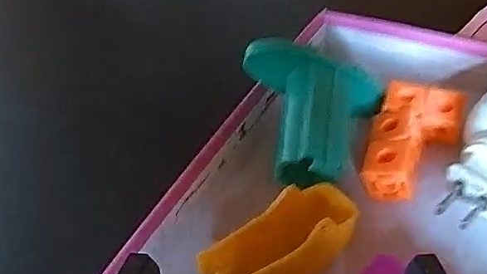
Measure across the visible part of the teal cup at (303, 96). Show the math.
Actual size: about 5.8 cm
Opposite edges: (273, 167), (323, 52)
Size in pixels = sqrt((323 - 273)^2 + (167 - 52)^2) = 125 px
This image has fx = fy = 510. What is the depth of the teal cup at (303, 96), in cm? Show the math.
Depth = focal length * actual size / size in pixels = 510 * 5.8 / 125 = 23.7 cm
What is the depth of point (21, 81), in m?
0.445
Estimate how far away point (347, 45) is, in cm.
29.3
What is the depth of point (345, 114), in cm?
23.1
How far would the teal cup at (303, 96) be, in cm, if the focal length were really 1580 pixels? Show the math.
Depth = focal length * actual size / size in pixels = 1580 * 5.8 / 125 = 73.3 cm
